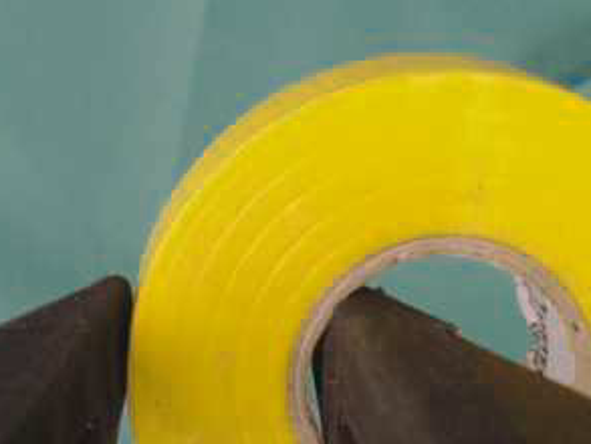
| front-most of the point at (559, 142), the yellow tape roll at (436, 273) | The point at (559, 142). |
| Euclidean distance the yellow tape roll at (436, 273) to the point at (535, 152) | 28.5 centimetres. |
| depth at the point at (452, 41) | 39.5 centimetres. |
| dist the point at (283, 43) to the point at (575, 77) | 8.9 centimetres. |
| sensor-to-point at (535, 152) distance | 13.0 centimetres. |
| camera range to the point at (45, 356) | 11.9 centimetres. |
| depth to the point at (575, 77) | 40.0 centimetres. |
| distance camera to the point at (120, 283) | 15.1 centimetres. |
